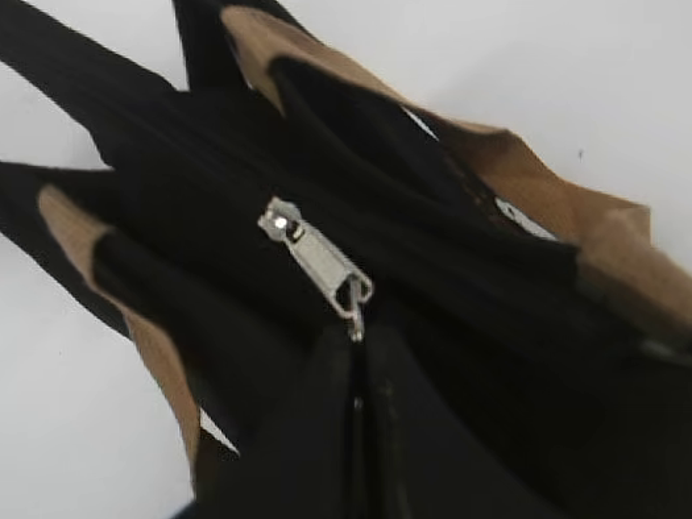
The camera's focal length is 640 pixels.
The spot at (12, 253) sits 0.419 metres from the camera.
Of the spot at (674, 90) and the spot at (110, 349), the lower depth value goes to the spot at (674, 90).
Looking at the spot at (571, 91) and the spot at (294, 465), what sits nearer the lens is the spot at (294, 465).
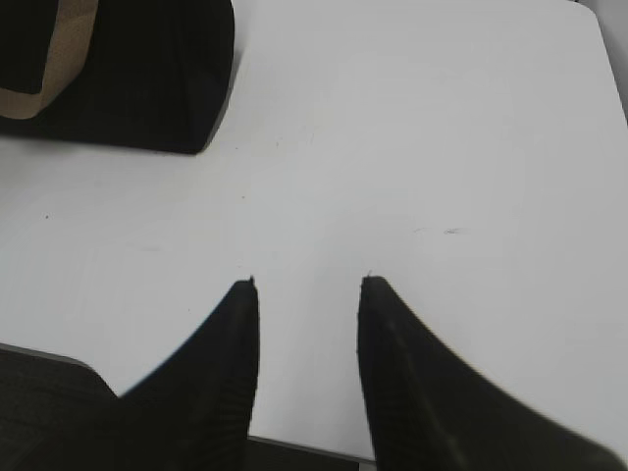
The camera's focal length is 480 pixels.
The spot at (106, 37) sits 0.340 metres from the camera.
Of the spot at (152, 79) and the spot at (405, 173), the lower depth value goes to the spot at (152, 79).
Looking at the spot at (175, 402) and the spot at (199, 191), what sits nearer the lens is the spot at (175, 402).
